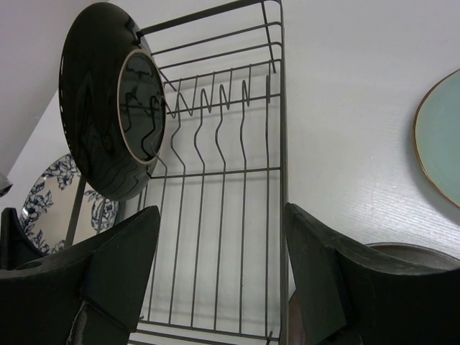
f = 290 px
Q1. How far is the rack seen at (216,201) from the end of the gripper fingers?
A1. 9.7 in

